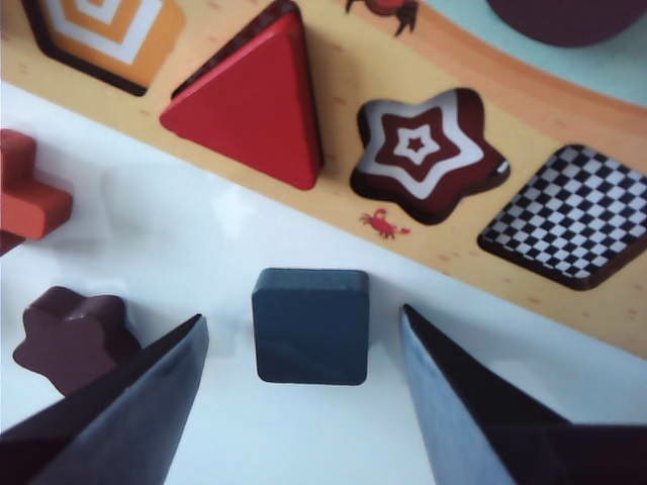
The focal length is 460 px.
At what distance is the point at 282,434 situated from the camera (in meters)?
0.158

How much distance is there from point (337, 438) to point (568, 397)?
0.075 meters

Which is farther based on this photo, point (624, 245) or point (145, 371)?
point (624, 245)

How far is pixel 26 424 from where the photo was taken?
0.216ft

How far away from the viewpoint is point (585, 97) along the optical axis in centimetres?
8.4

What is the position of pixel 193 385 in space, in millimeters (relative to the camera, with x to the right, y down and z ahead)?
(-32, 34, 107)

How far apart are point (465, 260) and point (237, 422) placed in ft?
0.313

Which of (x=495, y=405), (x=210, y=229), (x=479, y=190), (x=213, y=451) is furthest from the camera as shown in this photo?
(x=213, y=451)

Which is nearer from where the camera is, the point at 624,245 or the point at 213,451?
the point at 624,245

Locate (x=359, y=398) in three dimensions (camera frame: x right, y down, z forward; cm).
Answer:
(1.0, 5.1, 14.8)

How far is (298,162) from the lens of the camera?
0.096 meters

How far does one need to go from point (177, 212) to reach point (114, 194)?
0.055 ft

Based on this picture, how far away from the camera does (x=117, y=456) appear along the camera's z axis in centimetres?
7.4

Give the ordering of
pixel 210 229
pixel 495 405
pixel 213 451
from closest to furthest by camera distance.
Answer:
pixel 495 405 < pixel 210 229 < pixel 213 451

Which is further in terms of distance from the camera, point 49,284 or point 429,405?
point 49,284

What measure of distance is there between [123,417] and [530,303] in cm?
9.9

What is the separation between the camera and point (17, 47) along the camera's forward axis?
99 millimetres

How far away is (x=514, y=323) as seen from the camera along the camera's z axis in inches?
5.18

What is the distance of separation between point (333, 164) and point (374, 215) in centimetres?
1.7

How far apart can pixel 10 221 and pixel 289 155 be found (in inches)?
2.94

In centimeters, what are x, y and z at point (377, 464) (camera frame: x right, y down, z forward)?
(1.7, 7.8, 16.2)

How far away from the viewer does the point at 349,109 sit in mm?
94

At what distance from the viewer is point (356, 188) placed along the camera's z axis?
10.8 cm
